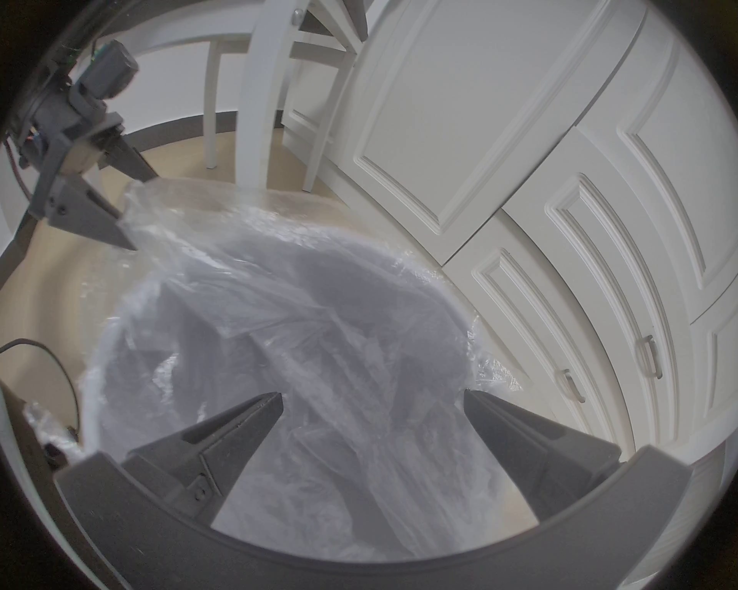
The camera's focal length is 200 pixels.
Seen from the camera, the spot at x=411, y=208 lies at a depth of 16.5 inches.
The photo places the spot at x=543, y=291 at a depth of 11.3 inches.
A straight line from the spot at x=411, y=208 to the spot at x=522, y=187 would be 9.1 inches long.
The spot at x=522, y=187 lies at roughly 9.5 inches from the camera.
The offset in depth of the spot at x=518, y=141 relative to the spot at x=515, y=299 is -4.7 inches.
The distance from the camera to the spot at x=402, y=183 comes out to 15.8 inches.
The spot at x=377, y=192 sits 18.0 inches from the camera.
